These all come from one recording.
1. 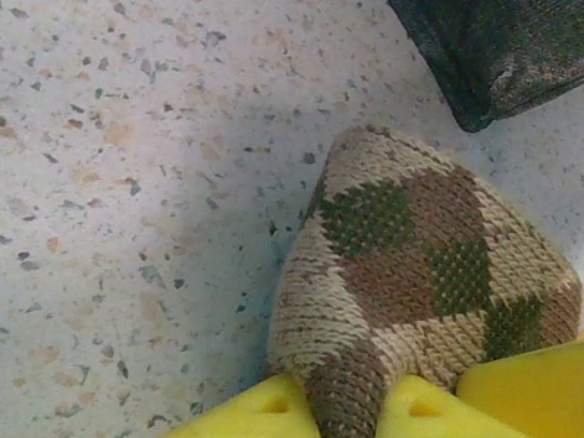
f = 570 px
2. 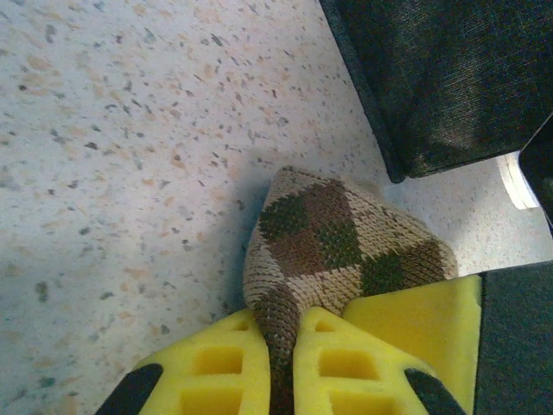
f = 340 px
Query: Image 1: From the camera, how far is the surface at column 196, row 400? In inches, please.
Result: Approx. 4.4 in.
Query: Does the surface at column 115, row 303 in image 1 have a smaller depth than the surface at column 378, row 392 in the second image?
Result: No.
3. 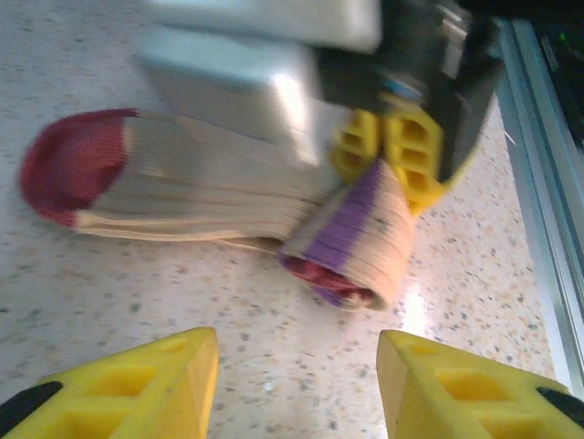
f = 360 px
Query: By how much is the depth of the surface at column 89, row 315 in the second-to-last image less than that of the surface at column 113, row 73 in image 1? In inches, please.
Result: 1.8 in.
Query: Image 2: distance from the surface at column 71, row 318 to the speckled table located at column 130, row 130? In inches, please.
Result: Approx. 1.9 in.
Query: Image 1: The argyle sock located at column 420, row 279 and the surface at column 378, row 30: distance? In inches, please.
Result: Approx. 4.3 in.
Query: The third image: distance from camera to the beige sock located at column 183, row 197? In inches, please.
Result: Approx. 6.8 in.
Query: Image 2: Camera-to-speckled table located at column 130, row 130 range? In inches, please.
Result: Approx. 3.6 in.
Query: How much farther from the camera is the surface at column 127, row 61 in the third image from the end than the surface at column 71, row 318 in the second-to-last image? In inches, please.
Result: 2.0 in.
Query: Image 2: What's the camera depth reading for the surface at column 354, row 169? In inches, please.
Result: Approx. 6.5 in.
